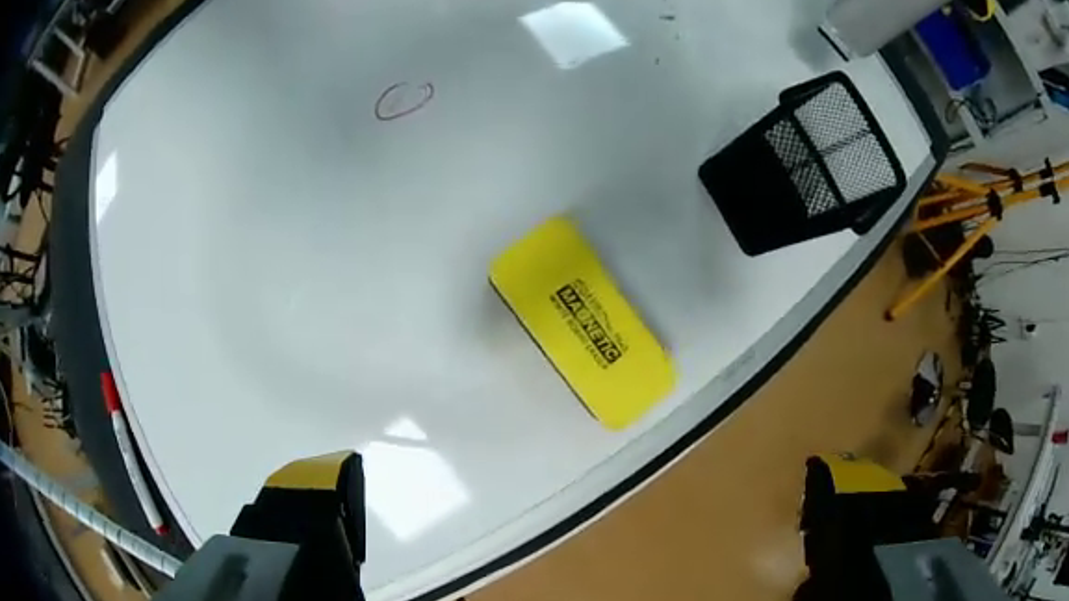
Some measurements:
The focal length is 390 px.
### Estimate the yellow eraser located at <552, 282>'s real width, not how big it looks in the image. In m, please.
0.047

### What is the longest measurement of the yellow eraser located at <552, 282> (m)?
0.109

